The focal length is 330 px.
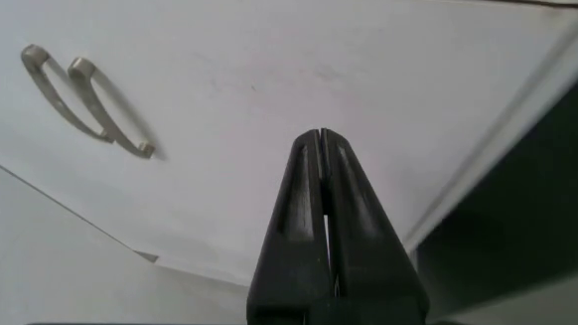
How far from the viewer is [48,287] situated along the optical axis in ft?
2.985

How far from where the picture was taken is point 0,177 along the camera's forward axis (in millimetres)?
1117

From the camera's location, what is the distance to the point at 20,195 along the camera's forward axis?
107.4cm

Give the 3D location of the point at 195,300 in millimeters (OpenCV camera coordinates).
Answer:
(-243, 357, 842)

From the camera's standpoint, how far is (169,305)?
2.814ft

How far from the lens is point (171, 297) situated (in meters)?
0.860

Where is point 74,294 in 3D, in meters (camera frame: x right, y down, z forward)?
(-0.587, 0.362, 0.895)

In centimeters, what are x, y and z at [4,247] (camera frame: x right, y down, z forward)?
(-85.6, 25.7, 98.5)

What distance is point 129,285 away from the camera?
893mm

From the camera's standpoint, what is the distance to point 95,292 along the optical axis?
35.20 inches

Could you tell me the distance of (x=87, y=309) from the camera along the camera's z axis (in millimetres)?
872

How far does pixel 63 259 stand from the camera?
95.0 cm
